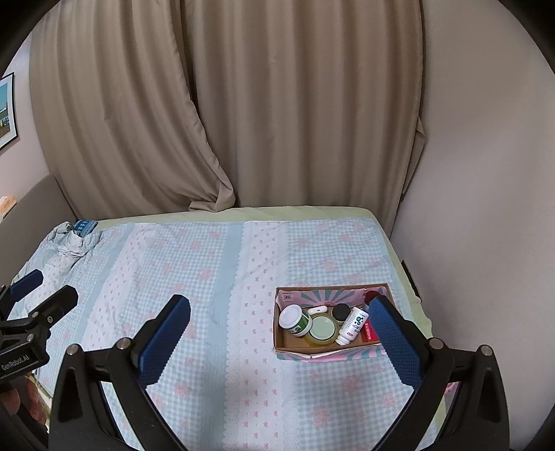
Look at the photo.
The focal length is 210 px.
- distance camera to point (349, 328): 47.5cm
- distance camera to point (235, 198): 98.8cm
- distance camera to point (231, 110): 75.8cm
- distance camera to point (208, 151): 77.2cm
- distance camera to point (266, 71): 65.9cm
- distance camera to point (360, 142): 83.4cm
